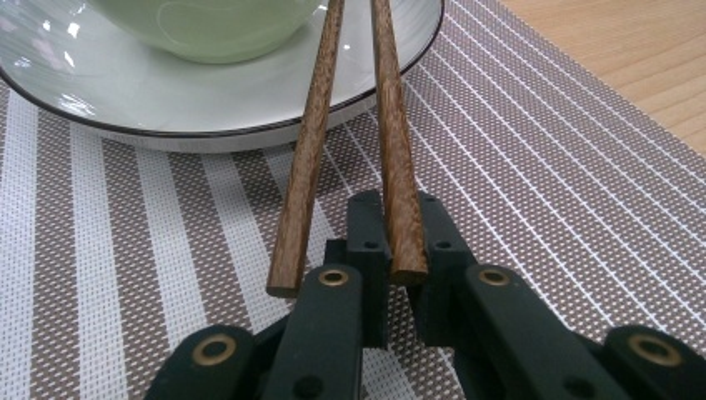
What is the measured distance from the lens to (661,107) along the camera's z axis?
0.166 meters

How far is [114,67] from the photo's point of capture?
0.509 feet

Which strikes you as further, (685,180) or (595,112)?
(595,112)

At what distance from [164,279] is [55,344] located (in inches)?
1.22

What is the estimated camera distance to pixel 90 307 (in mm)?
106

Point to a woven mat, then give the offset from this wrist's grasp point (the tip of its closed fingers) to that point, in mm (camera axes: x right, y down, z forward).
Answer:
[540,182], offset (62, -14, 25)

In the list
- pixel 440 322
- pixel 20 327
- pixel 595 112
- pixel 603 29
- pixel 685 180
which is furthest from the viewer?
pixel 603 29

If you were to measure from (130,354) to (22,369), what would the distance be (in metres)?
0.027

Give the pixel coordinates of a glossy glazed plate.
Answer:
(100, 117)

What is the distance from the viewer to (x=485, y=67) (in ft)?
0.585

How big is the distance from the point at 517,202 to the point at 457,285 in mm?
71

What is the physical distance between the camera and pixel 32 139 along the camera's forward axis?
143 mm

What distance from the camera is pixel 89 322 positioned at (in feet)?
0.340

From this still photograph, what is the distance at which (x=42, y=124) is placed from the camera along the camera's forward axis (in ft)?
0.485

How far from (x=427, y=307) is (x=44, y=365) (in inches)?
4.07

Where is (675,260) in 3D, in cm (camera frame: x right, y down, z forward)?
(10.9, 2.1, 12.1)

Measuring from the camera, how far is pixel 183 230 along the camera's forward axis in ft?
0.400

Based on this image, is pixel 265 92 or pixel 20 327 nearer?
pixel 20 327

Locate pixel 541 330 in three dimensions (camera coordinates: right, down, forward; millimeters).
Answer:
(30, 21, 58)
